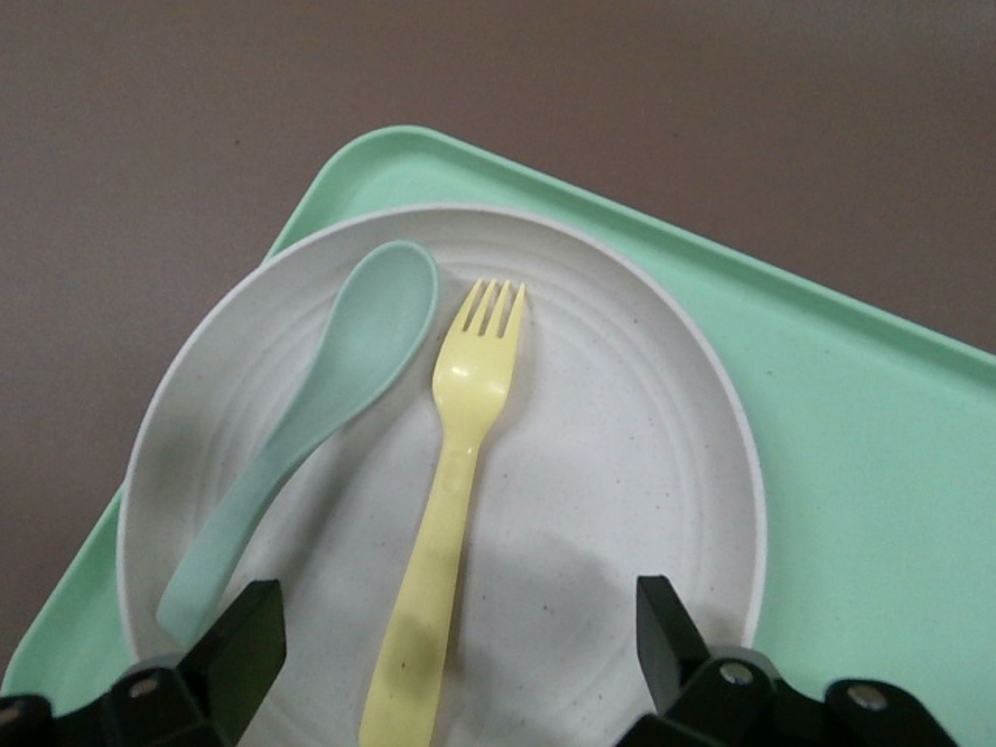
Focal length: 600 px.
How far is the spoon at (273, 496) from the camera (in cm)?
18.8
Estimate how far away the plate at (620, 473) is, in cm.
18.5
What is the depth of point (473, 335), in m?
0.20
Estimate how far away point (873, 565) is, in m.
0.18
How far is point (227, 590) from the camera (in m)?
0.20
